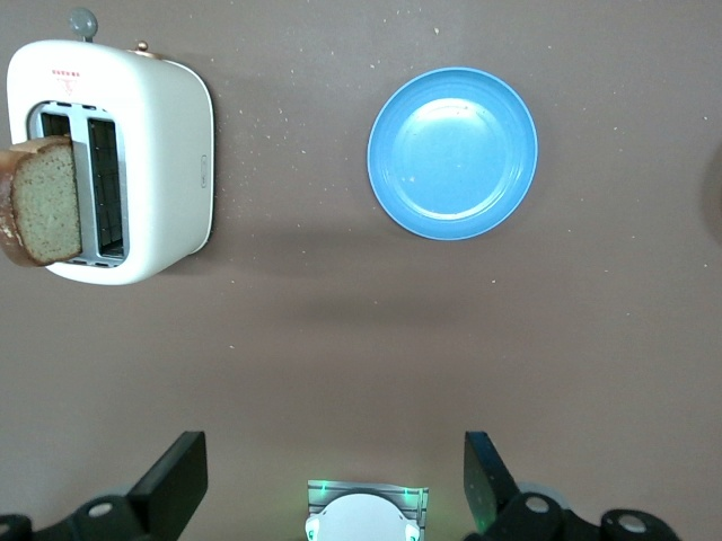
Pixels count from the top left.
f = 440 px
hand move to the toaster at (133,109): Left by 194 millimetres; up by 188 millimetres; forward by 234 millimetres.
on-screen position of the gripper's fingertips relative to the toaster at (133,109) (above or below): Below.
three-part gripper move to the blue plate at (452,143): Right by 115 millimetres; up by 188 millimetres; forward by 379 millimetres.
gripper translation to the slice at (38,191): Left by 262 millimetres; up by 115 millimetres; forward by 208 millimetres.
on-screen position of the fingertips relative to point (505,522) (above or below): Above.
